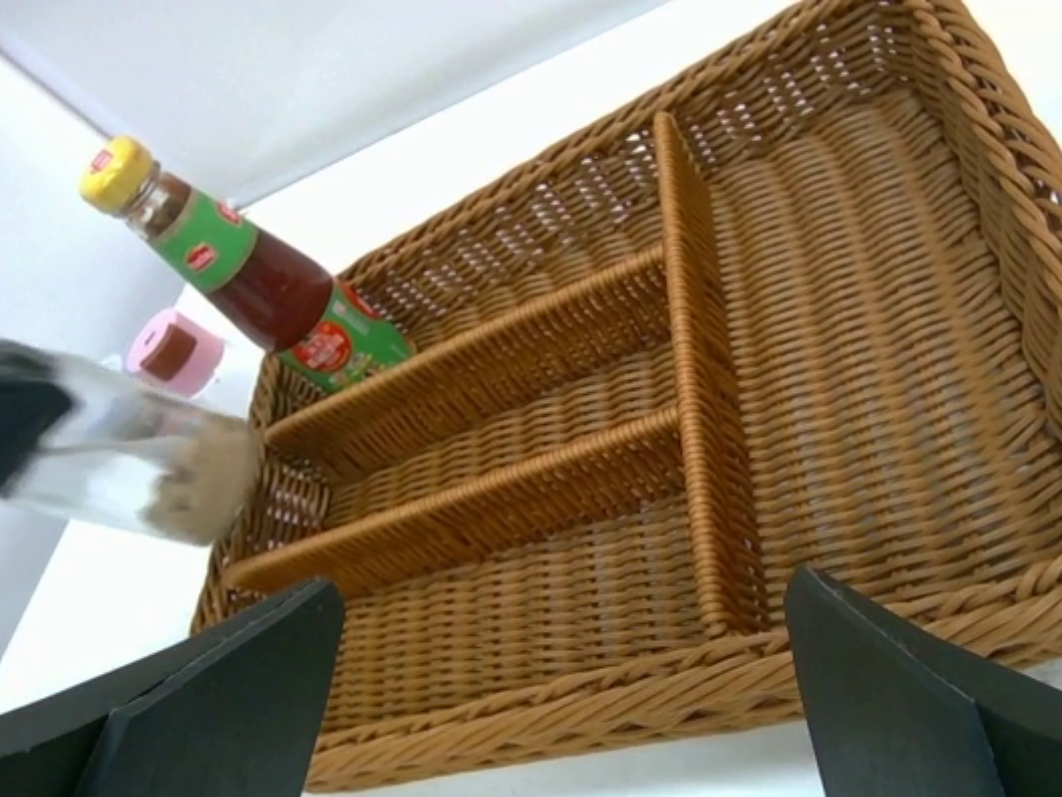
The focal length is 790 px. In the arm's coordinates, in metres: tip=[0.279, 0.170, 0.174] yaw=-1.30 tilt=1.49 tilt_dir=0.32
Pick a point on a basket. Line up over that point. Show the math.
Basket: at (795, 316)
Spot straight below the gripper: (821, 761)
Gap right in the picture ~ 0.025 m, after correcting for the viewing angle (in raw pixels, the point is left of the landing spot)
Gap up in the picture ~ 0.179 m
Picture right, in the arm's axes = (cos(yaw), sin(yaw)) = (cos(-1.30), sin(-1.30)) = (0.267, -0.964)
Picture up, in the arm's axes = (-sin(yaw), cos(yaw)) = (0.964, 0.267)
Move = gap right * picture right + gap up * picture up = 0.025 * (0.267, -0.964) + 0.179 * (0.964, 0.267) = (0.179, 0.024) m
Goal = tip + move = (0.279, 0.170) + (0.179, 0.024) = (0.458, 0.194) m
Distance to move = sqrt(0.179**2 + 0.024**2) = 0.181 m
Lined up before the move (within 0.02 m)? 0.181 >= 0.02, so no
